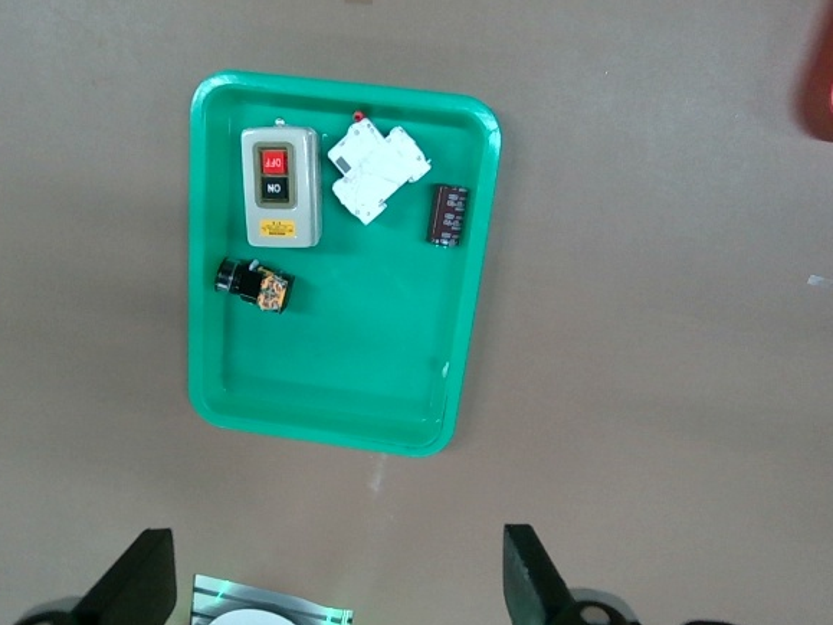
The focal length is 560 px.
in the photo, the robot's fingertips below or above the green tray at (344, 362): below
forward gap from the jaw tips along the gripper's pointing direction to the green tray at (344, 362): 393 millimeters
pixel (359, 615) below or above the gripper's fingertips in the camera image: below
